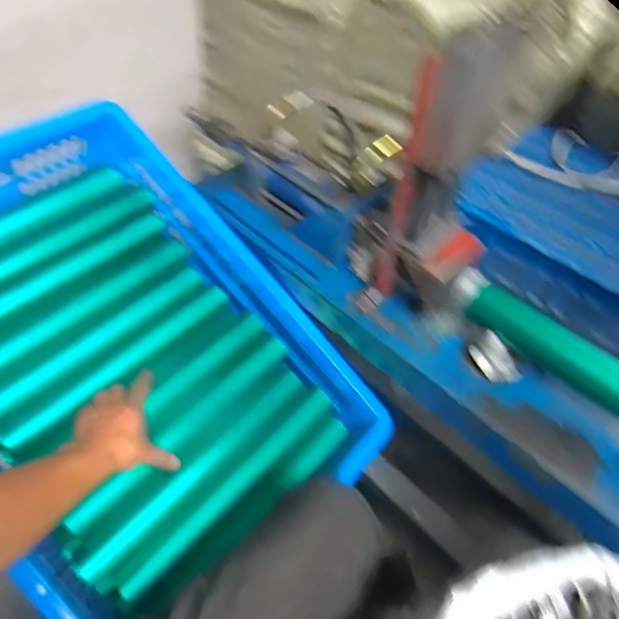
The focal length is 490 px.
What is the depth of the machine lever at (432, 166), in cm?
54.1
